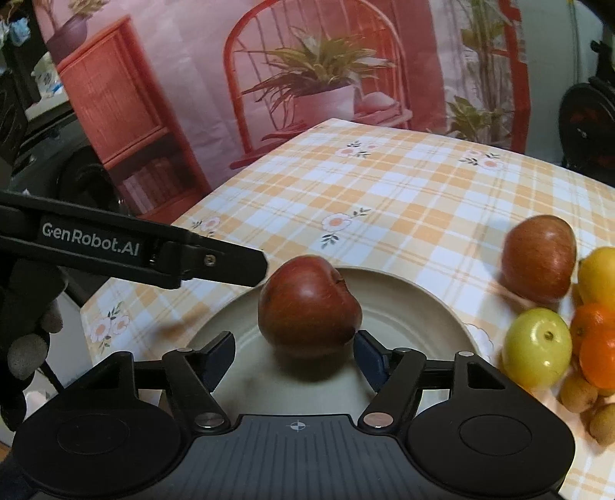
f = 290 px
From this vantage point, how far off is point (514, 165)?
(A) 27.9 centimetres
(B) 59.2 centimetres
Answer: (A)
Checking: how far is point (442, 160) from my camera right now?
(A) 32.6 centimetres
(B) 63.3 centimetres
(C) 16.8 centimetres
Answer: (A)
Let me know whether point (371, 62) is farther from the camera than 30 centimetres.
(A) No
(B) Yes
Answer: (B)
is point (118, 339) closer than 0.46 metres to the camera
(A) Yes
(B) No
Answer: (A)
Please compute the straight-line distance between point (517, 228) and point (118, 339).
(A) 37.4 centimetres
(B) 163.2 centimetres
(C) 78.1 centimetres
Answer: (A)
